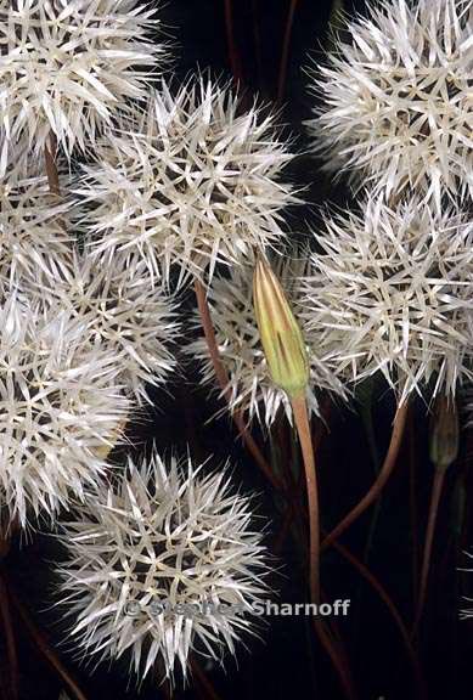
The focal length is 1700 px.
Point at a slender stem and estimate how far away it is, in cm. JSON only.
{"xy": [310, 489], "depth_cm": 30.4}
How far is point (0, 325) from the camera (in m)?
0.288
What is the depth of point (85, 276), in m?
0.302
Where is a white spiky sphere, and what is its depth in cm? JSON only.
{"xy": [162, 566], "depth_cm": 29.6}
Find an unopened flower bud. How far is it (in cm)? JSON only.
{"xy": [279, 332], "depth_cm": 28.2}
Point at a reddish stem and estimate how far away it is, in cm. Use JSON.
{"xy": [226, 389], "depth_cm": 31.1}
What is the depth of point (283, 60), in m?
0.324
